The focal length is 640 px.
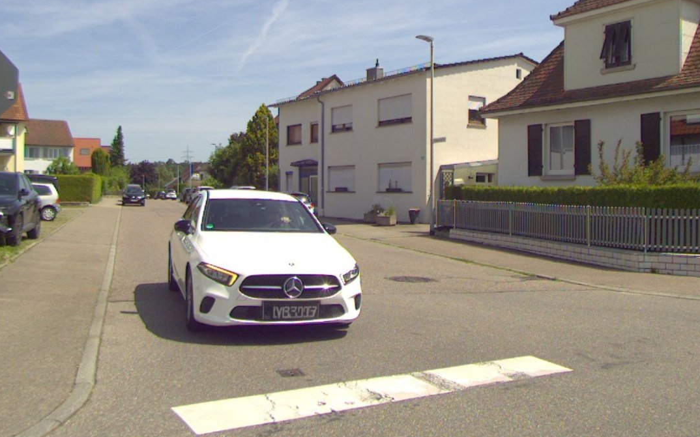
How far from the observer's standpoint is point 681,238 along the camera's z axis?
12.8 meters

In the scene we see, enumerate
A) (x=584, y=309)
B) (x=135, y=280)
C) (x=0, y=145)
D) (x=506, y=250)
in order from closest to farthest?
(x=584, y=309)
(x=135, y=280)
(x=506, y=250)
(x=0, y=145)

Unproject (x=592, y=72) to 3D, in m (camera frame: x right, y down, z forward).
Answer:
(7.51, -4.38, 20.05)

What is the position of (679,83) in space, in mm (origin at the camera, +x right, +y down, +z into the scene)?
(8815, -3516, 17386)

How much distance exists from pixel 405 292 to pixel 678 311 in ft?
11.3

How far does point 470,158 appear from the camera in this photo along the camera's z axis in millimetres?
27845

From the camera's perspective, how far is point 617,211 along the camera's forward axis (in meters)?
13.7

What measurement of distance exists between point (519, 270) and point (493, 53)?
18995 mm

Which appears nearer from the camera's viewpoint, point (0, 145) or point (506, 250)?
point (506, 250)

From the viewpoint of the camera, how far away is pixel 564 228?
15538 mm

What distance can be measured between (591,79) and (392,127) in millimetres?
10348

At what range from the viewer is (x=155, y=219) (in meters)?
27.0

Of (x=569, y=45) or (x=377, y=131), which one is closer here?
(x=569, y=45)

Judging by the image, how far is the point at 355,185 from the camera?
3121cm

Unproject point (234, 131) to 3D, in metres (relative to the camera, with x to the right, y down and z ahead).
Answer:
(-11.30, -8.19, 61.60)

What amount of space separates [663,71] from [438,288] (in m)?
12.5

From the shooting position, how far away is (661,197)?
13216 millimetres

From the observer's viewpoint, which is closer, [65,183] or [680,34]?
[680,34]

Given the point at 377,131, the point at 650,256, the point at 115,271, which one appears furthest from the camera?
the point at 377,131

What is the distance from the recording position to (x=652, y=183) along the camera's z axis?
13.3m

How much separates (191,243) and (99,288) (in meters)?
2.88

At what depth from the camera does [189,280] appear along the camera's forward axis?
6299mm

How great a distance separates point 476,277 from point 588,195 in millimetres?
5191
